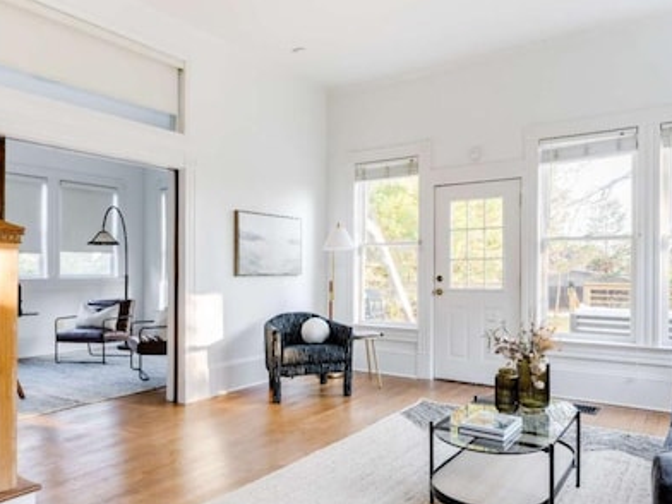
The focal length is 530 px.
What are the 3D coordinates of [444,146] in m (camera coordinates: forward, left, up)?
(5.40, -1.12, 1.07)

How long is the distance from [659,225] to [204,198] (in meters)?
3.90

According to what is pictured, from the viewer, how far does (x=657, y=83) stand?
4276 millimetres

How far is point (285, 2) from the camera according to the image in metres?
4.25

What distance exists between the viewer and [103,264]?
7.95m

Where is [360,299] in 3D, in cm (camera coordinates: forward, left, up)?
(601, -30, -55)

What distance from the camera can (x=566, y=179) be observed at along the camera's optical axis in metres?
4.78

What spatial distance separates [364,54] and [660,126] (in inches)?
107

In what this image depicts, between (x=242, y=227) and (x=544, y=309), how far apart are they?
2953mm

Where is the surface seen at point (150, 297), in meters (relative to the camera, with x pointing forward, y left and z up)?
(8.27, 2.80, -0.71)

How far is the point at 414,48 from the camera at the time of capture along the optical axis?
5033 millimetres

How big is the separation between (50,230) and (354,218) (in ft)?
13.8

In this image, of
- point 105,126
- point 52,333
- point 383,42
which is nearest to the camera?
point 105,126

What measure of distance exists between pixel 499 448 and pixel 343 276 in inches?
153

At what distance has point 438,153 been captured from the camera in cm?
544

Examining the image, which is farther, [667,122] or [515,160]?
[515,160]

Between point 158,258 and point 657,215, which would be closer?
point 657,215

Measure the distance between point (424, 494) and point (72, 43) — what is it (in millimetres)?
3809

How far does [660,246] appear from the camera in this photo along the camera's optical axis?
4.21 metres

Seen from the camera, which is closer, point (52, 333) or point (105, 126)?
point (105, 126)

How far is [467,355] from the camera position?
17.0 feet

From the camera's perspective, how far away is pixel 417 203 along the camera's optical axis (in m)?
5.64

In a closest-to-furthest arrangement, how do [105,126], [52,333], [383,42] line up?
[105,126] < [383,42] < [52,333]
